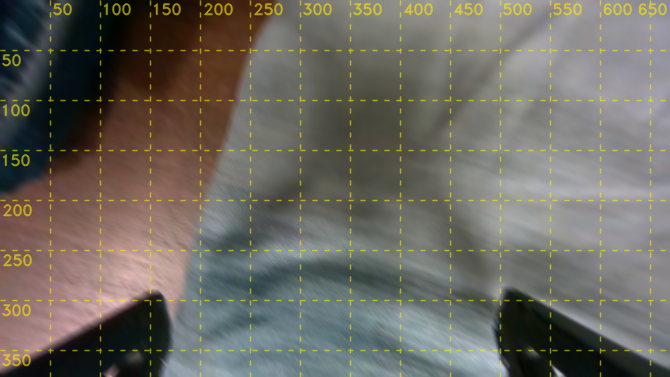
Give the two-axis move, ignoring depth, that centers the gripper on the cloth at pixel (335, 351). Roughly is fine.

Right 1 mm; down 17 mm

